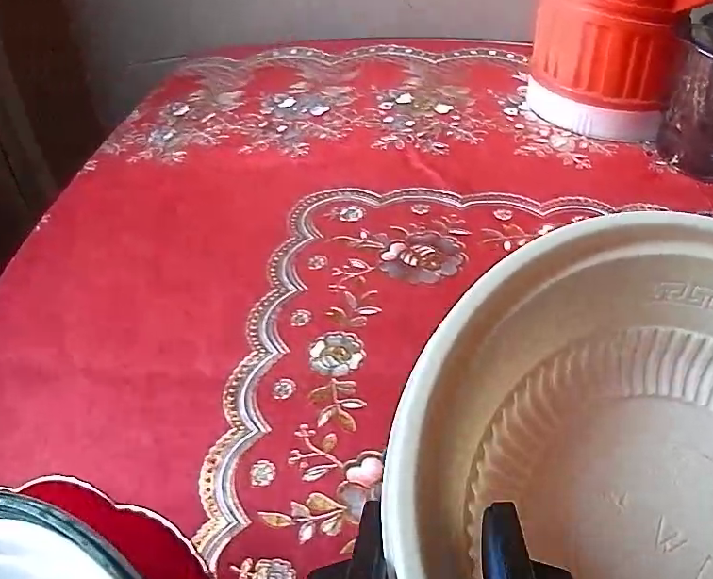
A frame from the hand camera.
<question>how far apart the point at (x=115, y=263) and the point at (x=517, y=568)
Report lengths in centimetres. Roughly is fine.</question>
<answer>34 cm.</answer>
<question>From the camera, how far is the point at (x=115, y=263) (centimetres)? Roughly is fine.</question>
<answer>36 cm.</answer>
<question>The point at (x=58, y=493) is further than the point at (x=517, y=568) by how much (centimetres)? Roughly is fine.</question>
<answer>10 cm.</answer>
